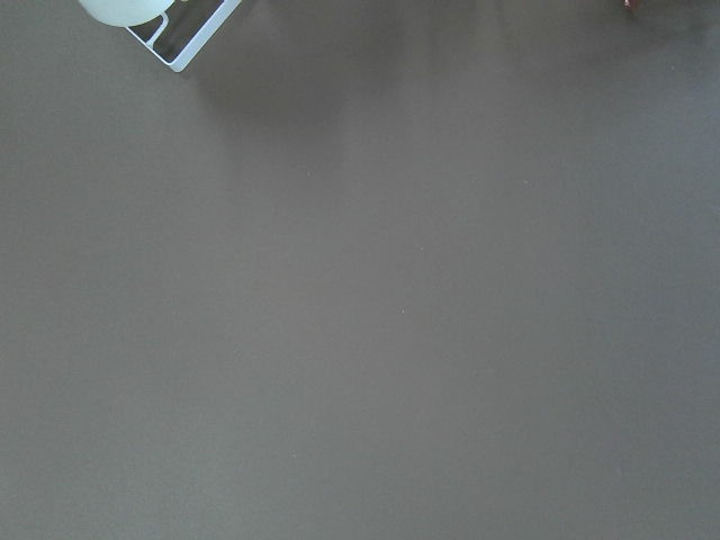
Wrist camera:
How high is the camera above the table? 352 mm.
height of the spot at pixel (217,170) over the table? 0 mm.
